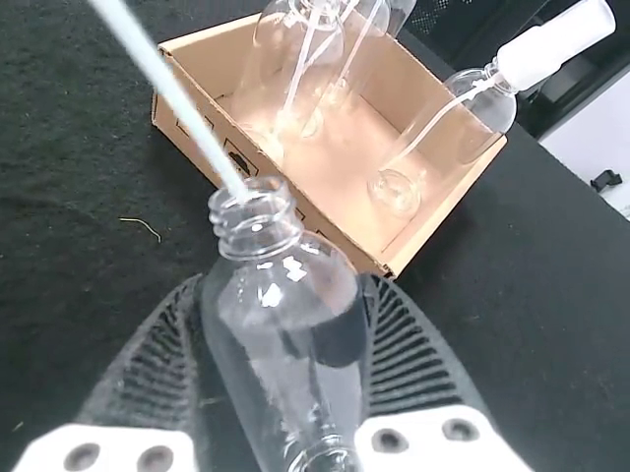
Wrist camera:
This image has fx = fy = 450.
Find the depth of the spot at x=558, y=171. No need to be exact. Approx. 39 cm
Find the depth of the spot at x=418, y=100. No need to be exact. Approx. 31 cm
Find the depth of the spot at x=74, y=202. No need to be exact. Approx. 21 cm
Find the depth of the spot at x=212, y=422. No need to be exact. Approx. 18 cm
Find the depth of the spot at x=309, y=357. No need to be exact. Approx. 12 cm
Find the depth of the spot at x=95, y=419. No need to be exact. Approx. 8 cm
